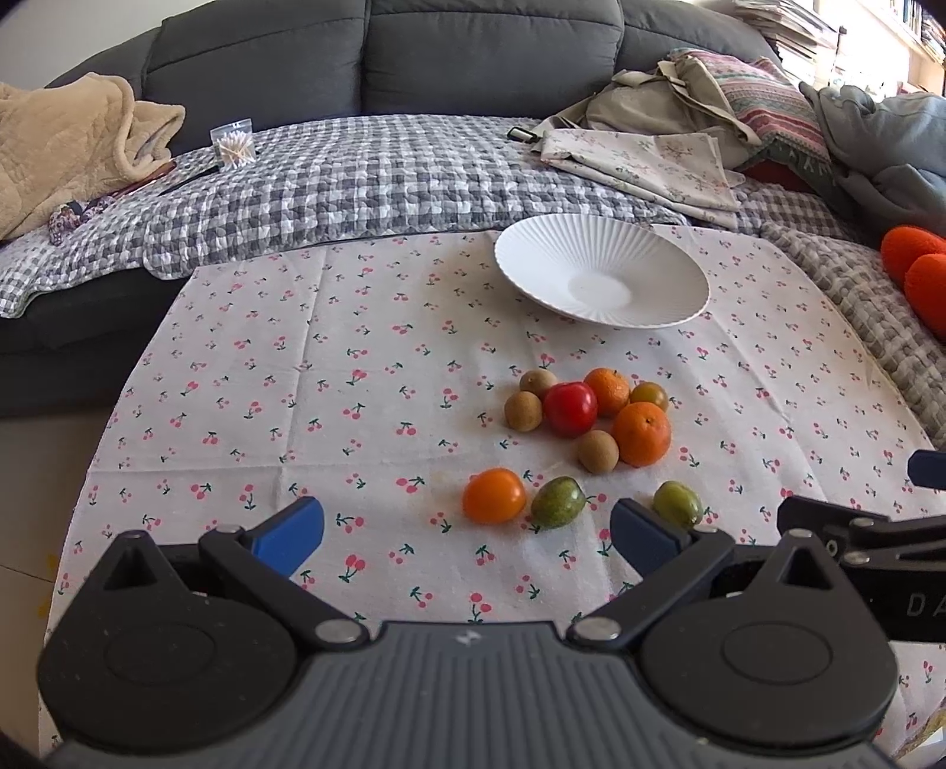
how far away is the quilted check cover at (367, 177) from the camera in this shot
It's 50.5 cm away.
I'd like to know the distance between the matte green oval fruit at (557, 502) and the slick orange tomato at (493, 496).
My estimate is 3.8 cm.
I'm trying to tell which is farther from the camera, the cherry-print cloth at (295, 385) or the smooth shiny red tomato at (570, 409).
The cherry-print cloth, it's more distant.
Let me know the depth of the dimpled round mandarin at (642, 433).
About 27.2 cm.
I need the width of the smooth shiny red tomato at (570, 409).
Maybe 3.8 cm.
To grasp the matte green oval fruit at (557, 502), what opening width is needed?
3.6 cm wide.
